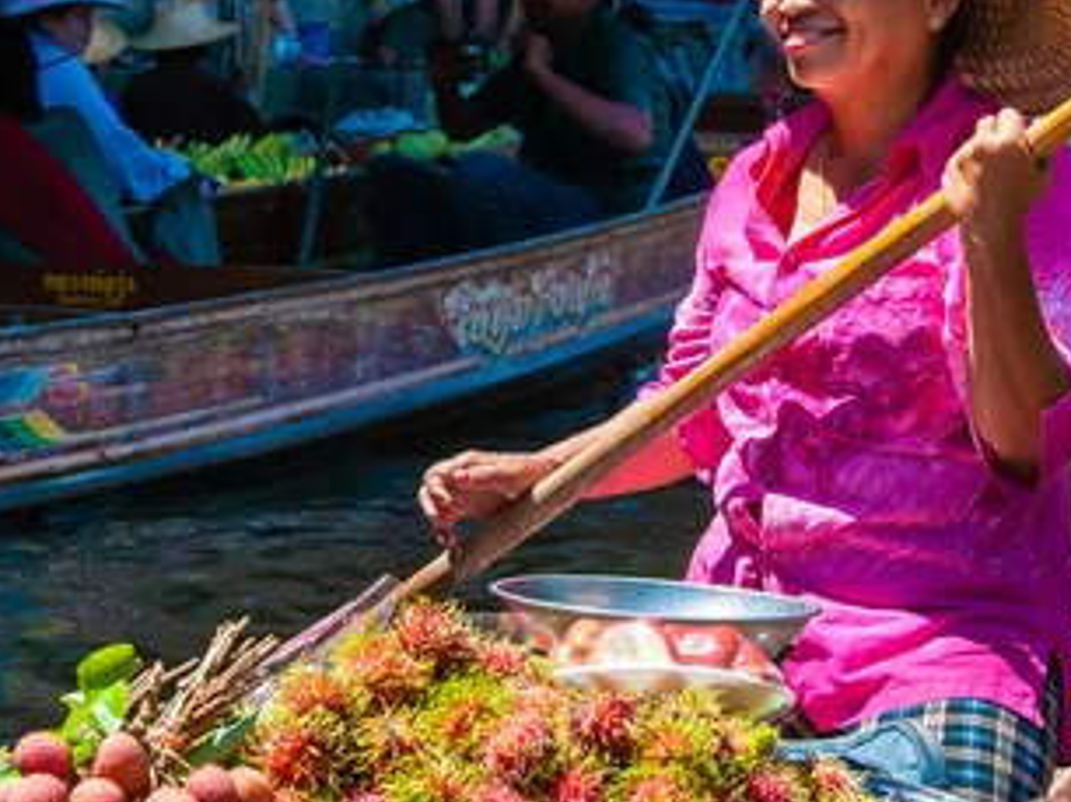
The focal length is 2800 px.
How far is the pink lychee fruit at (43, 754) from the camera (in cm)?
273.0
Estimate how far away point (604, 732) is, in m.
2.865
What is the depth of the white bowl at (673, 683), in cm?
303.9
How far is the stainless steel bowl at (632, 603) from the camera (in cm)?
333.6
